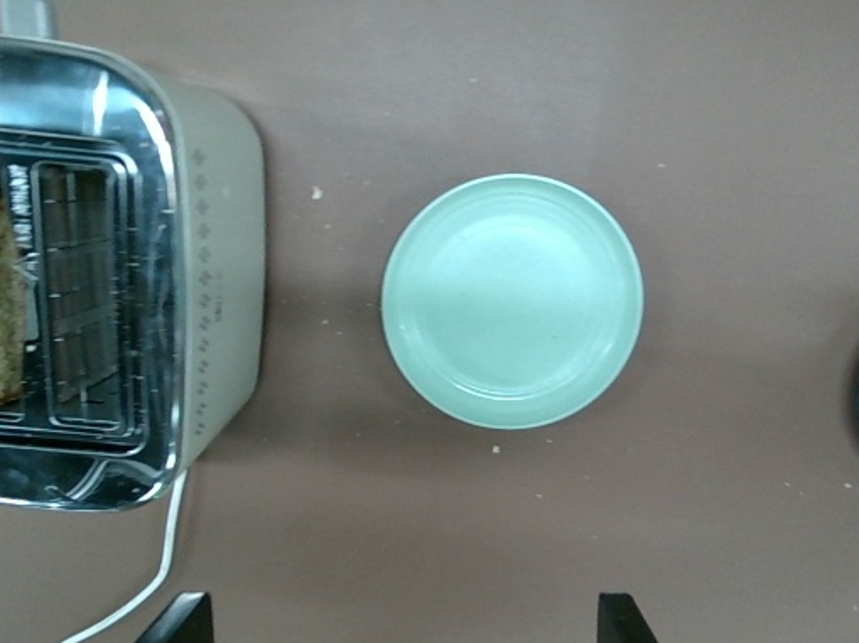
<question>If this photo were mirrored horizontally, on which side of the toaster would the gripper appear, left or right?
a) right
b) left</question>
<answer>b) left</answer>
<question>Should the operator aim the camera further right or left to frame the toaster in the middle?
a) right
b) left</question>
<answer>b) left</answer>
